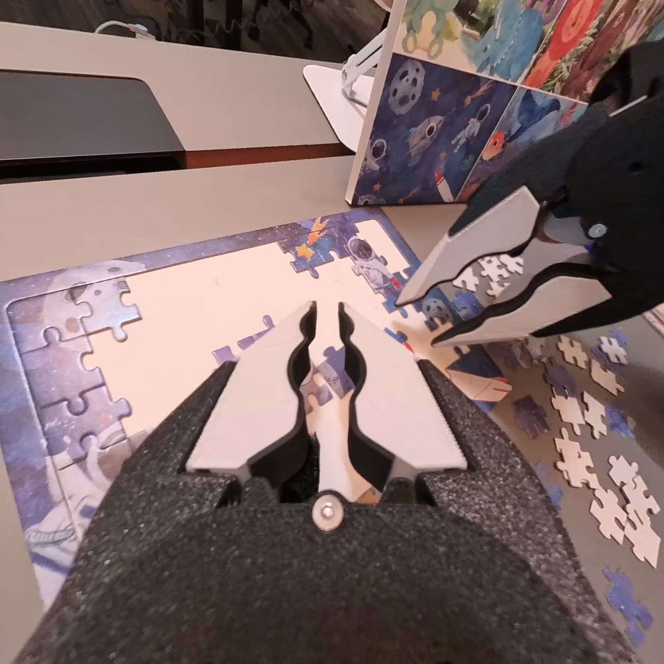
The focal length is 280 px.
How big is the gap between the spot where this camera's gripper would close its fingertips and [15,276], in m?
0.18

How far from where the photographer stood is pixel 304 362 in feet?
0.34

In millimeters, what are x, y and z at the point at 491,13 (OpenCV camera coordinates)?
(114, -228, 199)

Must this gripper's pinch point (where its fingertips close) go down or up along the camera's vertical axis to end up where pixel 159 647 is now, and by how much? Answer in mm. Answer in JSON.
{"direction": "down", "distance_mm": 57}

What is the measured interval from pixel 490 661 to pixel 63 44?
434mm

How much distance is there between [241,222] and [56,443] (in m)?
0.18

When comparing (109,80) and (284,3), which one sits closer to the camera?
(109,80)

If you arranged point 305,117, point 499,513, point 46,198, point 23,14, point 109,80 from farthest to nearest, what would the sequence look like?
1. point 23,14
2. point 305,117
3. point 109,80
4. point 46,198
5. point 499,513

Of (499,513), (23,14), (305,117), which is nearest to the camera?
(499,513)

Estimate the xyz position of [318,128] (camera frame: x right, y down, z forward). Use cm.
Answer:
(-1.5, -22.7, 31.1)

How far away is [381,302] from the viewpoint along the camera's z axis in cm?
23.5

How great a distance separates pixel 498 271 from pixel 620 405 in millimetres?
178

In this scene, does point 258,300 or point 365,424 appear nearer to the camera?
point 365,424

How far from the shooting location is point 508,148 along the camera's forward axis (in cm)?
30.7

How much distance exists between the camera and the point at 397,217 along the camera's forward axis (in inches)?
11.44

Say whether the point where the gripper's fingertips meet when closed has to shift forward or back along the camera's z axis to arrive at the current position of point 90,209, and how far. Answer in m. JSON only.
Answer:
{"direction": "forward", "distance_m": 0.033}

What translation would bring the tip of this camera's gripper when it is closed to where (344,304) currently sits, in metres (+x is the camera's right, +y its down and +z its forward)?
(0.006, 0.001, -0.014)

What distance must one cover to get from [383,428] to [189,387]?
131mm

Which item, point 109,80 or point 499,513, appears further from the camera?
point 109,80

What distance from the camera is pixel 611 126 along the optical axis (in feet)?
0.35

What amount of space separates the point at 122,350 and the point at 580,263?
25.5 cm

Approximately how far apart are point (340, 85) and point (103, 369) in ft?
1.39

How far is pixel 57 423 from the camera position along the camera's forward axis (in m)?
0.14

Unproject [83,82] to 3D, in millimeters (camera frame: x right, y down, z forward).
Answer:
(-204, -205, 229)

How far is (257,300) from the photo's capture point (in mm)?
199

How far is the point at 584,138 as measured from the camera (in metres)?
0.12

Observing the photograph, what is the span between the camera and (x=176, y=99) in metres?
0.26
